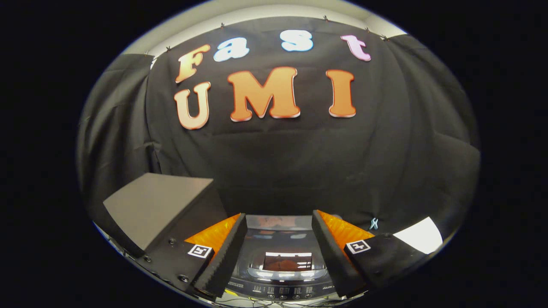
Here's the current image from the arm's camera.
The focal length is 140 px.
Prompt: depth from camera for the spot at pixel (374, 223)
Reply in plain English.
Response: Estimated at 37.9 inches.

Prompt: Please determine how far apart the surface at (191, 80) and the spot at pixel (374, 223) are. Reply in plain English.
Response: The distance is about 81.4 inches.

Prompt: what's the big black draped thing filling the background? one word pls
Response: Curtain

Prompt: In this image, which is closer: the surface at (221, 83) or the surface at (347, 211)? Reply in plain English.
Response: The surface at (221, 83) is closer to the camera.

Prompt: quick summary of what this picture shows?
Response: A fisheye view past two gripper fingers toward a black backdrop with colourful letters spelling "Fast UMI", with a grey angular object on the left and a white one on the right.

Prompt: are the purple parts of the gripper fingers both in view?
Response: Both fingers are in view, but their coloured parts are orange, not purple.

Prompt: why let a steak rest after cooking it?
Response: Resting helps the meat hold on to its juices when you cut it.

